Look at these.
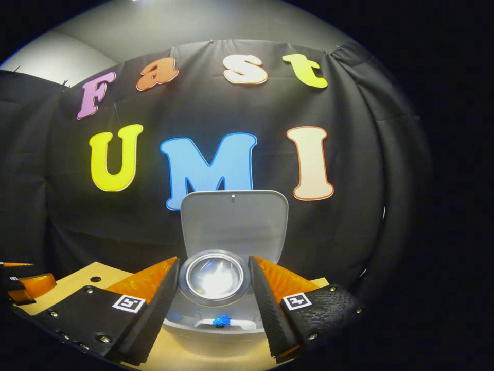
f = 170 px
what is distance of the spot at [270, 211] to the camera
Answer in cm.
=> In this image, the depth of the spot at [270, 211] is roughly 28.9 centimeters.
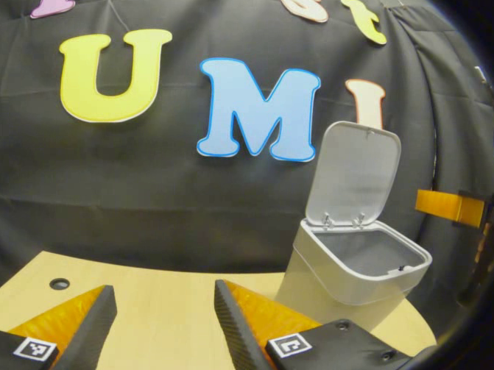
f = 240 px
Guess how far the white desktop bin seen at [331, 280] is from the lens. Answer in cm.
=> The distance from the camera to the white desktop bin seen at [331, 280] is 30.3 centimeters.
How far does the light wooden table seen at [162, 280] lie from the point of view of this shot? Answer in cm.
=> The estimated depth of the light wooden table seen at [162, 280] from the camera is 58.8 centimeters.
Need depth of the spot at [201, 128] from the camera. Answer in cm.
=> In camera coordinates, the spot at [201, 128] has a depth of 63.3 centimeters.
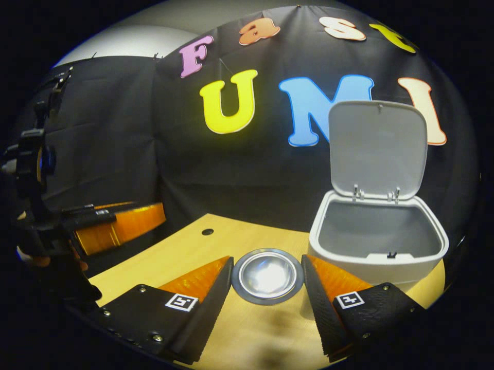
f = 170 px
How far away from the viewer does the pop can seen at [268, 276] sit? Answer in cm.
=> The estimated depth of the pop can seen at [268, 276] from the camera is 11.1 centimeters.
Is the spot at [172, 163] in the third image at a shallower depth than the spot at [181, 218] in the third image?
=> yes
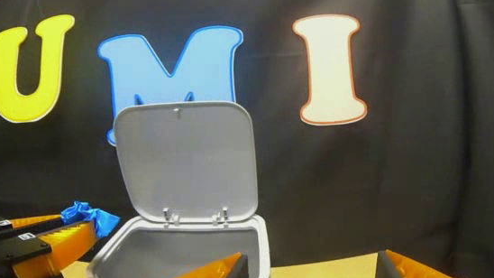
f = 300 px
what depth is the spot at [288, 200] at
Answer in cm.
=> The spot at [288, 200] lies at roughly 69.2 centimeters from the camera.
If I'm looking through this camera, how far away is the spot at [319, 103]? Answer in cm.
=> From where the picture was taken, the spot at [319, 103] is about 66.4 centimeters away.
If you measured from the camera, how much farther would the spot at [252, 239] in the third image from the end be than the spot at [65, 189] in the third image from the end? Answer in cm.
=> Measured from the camera, the spot at [252, 239] in the third image from the end sits behind the spot at [65, 189] in the third image from the end by 22.7 centimeters.
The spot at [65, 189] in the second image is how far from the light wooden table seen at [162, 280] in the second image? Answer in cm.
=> The light wooden table seen at [162, 280] in the second image and the spot at [65, 189] in the second image sit about 42.6 centimeters from each other.
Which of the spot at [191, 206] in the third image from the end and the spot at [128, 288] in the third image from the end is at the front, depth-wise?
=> Comparing how far the spot at [191, 206] in the third image from the end and the spot at [128, 288] in the third image from the end are from the camera, the nearer is the spot at [128, 288] in the third image from the end.
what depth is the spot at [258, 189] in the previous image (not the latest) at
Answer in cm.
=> The estimated depth of the spot at [258, 189] in the previous image (not the latest) from the camera is 66.2 centimeters.
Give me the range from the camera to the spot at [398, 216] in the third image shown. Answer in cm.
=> The spot at [398, 216] in the third image shown lies at roughly 20.4 centimeters from the camera.
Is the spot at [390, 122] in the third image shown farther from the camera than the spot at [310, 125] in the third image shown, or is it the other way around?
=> Between the spot at [390, 122] in the third image shown and the spot at [310, 125] in the third image shown, the greater distance from the camera belongs to the spot at [310, 125] in the third image shown.
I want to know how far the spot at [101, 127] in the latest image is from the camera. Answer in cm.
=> Seen from the camera, the spot at [101, 127] in the latest image lies at a depth of 65.8 centimeters.
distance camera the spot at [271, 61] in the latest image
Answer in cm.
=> Along the camera's viewing axis, the spot at [271, 61] in the latest image is 64.9 centimeters out.
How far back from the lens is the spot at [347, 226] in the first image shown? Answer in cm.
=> The camera sees the spot at [347, 226] in the first image shown at a depth of 59.1 centimeters.
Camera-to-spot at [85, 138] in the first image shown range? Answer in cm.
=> The spot at [85, 138] in the first image shown appears at a camera distance of 43.2 centimeters.
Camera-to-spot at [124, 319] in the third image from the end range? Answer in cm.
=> Looking through the camera, the spot at [124, 319] in the third image from the end is about 40.0 centimeters away.
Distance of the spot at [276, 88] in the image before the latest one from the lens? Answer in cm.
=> In camera coordinates, the spot at [276, 88] in the image before the latest one has a depth of 48.8 centimeters.
